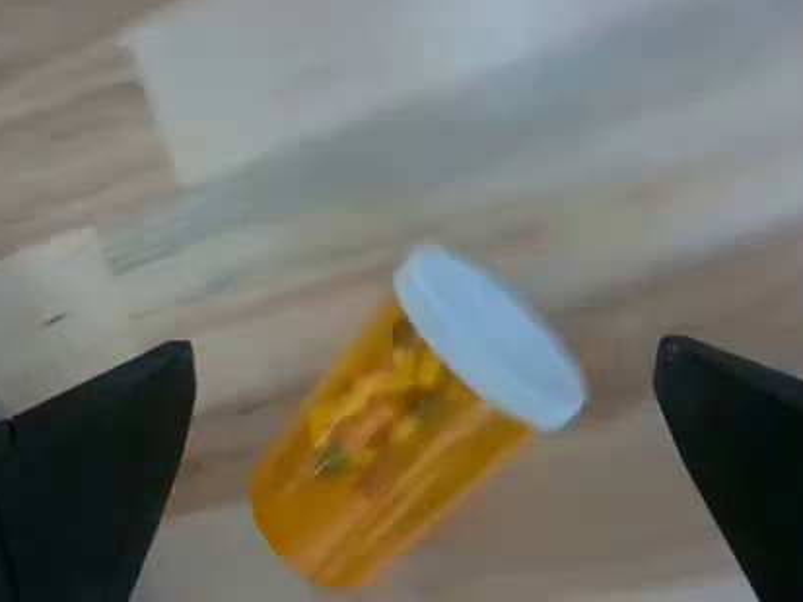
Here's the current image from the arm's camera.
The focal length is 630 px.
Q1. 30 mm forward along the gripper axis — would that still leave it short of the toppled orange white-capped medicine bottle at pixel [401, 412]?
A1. no

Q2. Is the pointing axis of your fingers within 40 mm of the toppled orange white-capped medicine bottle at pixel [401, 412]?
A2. yes

